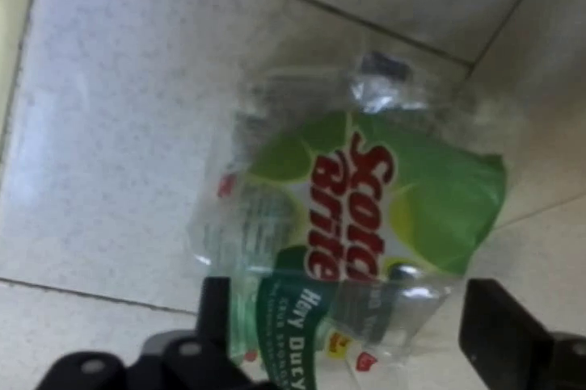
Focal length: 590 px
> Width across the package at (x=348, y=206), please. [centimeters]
About 7.2 centimeters
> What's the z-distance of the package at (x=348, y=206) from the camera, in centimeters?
About 14.5 centimeters
